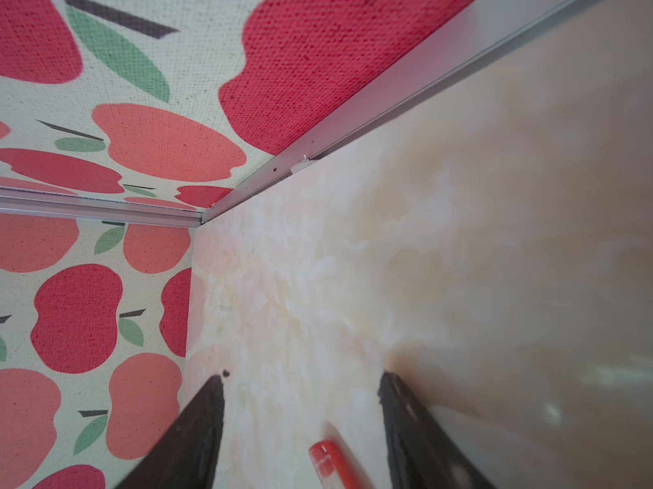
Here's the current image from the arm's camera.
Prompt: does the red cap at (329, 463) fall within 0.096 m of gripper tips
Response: yes

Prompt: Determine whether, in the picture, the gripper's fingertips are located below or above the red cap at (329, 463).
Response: above

